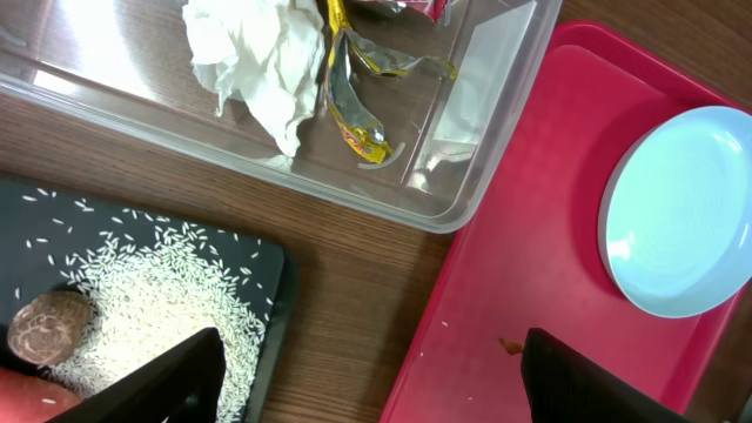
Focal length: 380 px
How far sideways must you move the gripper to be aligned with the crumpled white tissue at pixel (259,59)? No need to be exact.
left by 0.07m

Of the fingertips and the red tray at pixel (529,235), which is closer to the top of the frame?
the red tray at pixel (529,235)

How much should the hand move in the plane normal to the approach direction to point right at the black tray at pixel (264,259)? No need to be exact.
left by 0.08m, down by 0.08m

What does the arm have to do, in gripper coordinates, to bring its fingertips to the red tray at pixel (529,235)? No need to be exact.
right by 0.13m, down by 0.08m, forward by 0.21m

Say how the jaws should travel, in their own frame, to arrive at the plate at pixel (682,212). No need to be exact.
right by 0.28m, down by 0.08m, forward by 0.24m

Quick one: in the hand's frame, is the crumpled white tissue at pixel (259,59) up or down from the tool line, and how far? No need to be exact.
up by 0.05m

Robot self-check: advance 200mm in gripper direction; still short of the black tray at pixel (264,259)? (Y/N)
N

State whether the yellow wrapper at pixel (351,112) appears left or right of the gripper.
left

